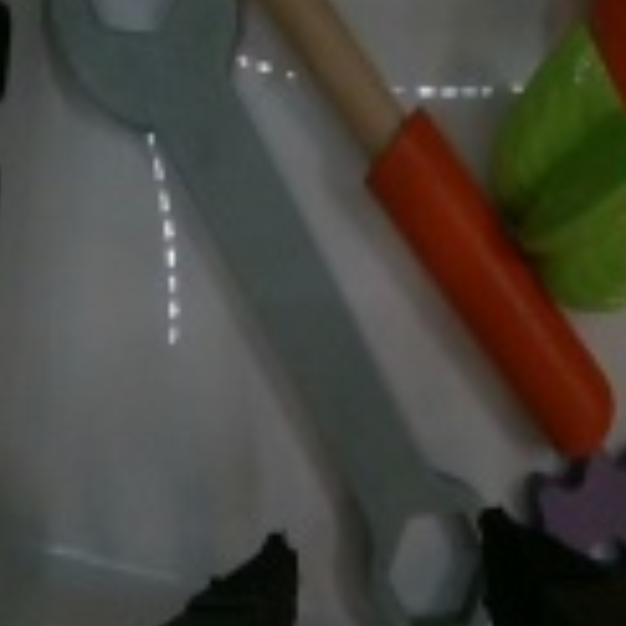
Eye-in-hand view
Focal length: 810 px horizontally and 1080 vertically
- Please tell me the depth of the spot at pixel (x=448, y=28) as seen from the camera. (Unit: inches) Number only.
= 8.4
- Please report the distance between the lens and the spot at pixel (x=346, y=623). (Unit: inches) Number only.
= 8.9
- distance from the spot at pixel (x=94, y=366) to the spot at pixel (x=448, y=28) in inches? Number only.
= 4.5
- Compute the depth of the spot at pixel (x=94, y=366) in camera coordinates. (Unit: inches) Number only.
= 8.6
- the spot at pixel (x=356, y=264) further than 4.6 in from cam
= Yes
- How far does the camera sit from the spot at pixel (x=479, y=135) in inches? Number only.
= 8.5
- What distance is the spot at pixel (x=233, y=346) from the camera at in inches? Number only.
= 8.6
